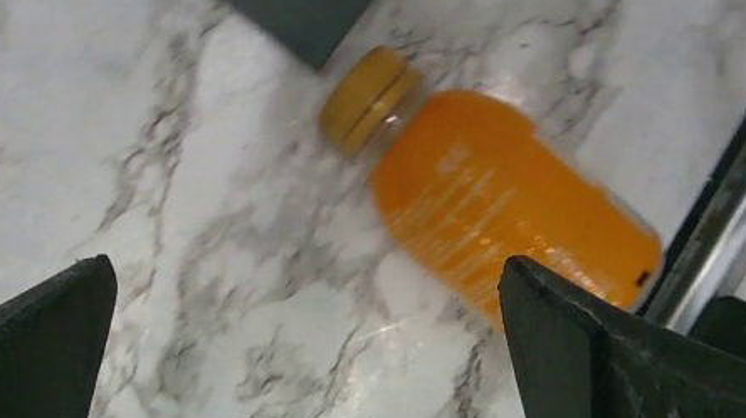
If a robot told to pick up whichever of the marble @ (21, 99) or the orange bottle @ (472, 192) is on the left grabbed the wrong one, which did it grab?

the orange bottle

Seen from the wrist camera, if the arm fetches the marble and brings it back to the gripper's starting point, is the trip out a move to the left?

yes

If the image were displayed upside down on a monitor, which of the marble or the orange bottle @ (472, 192) would a viewer see further up the screen?

the orange bottle

